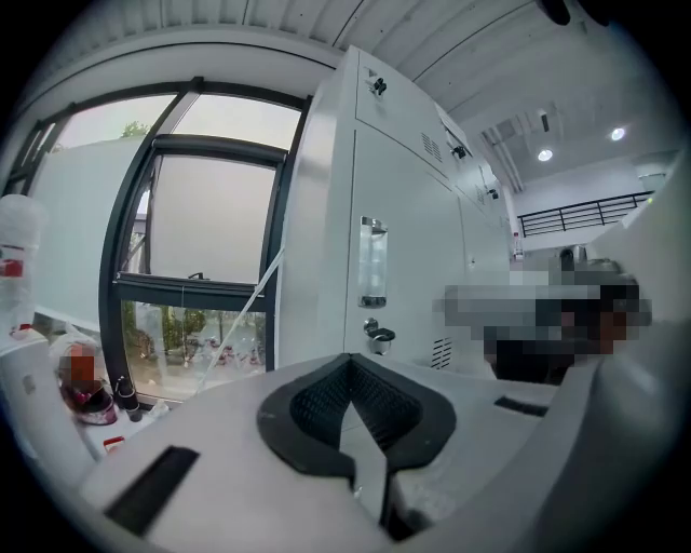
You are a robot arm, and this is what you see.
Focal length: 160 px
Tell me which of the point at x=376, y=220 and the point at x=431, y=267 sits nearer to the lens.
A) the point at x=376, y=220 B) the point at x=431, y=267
A) the point at x=376, y=220
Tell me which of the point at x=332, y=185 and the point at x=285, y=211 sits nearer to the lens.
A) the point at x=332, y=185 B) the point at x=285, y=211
A) the point at x=332, y=185
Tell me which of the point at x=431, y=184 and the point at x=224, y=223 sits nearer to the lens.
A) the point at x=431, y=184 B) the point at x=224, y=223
A) the point at x=431, y=184
